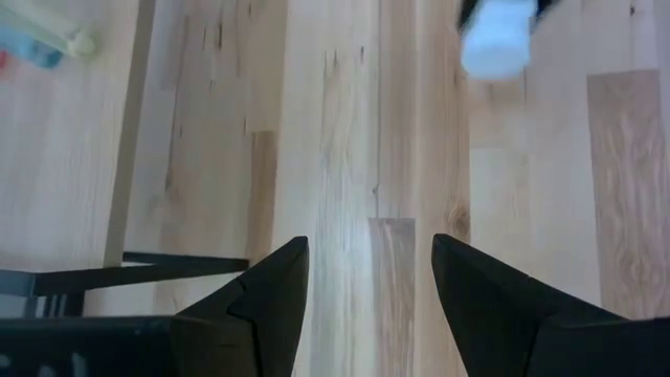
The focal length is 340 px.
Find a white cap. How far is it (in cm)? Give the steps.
Pixel: (496, 35)
Opposite edges: (463, 39), (530, 39)
Apparent size = 530 − 463 = 67 px
Physical size ≈ 3.9 cm
Depth = focal length × physical size / apparent size = 340 × 3.9 / 67 = 19.8 cm
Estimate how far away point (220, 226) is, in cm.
33.8
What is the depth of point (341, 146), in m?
0.315
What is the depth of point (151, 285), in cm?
35.2
